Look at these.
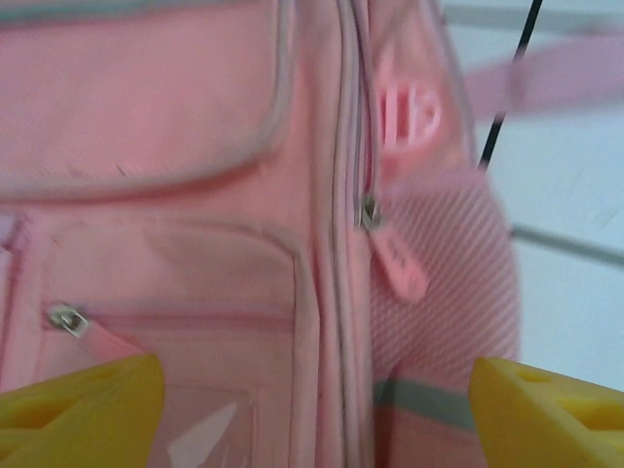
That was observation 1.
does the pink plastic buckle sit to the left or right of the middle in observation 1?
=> right
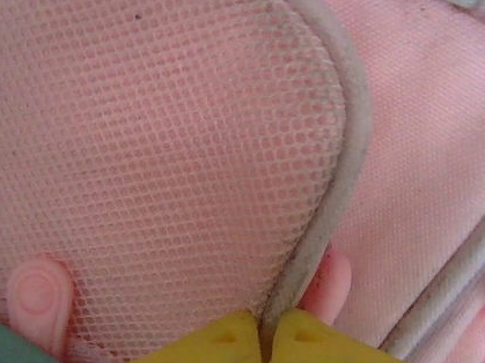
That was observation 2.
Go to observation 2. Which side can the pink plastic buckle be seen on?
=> left
